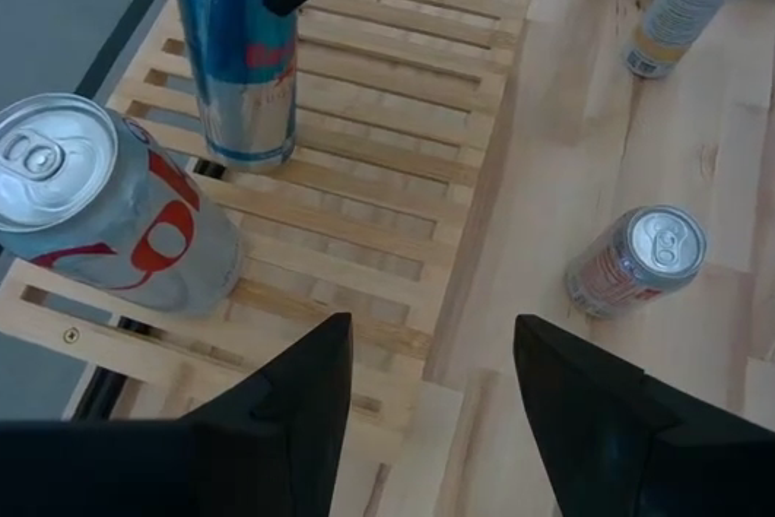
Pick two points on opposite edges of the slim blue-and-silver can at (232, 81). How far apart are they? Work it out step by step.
Actual size ≈ 4.8 cm
Edge pixels: (194, 81), (295, 81)
Size in the image = 295 − 194 = 101 px
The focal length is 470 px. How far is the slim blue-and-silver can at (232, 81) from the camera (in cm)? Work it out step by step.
Distance = focal length × actual size ÷ size in the image = 470 × 4.8 ÷ 101 = 22.3 cm
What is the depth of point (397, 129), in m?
0.301
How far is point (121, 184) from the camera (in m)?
0.163
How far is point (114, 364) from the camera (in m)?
0.258
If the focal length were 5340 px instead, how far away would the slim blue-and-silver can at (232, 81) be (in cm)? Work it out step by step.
Distance = focal length × actual size ÷ size in the image = 5340 × 4.8 ÷ 101 = 253.8 cm
